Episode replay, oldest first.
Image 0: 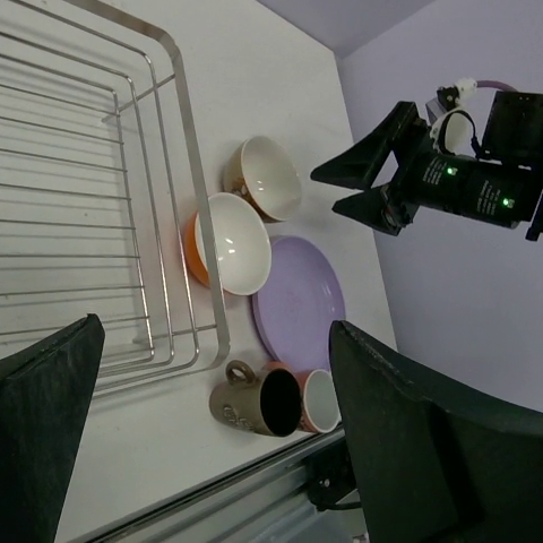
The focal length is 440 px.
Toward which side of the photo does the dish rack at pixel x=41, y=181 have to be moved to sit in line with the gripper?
right

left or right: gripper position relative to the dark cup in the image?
left

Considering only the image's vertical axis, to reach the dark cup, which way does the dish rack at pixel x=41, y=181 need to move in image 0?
down

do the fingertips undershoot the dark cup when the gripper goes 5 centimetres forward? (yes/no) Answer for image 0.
yes

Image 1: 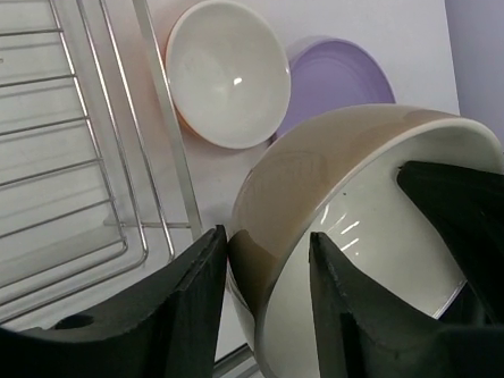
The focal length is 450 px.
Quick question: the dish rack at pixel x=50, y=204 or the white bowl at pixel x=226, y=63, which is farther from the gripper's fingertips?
the white bowl

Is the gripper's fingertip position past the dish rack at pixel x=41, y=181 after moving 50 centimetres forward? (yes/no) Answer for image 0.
yes

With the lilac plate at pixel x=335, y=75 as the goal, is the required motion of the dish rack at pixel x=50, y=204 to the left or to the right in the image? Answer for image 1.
right

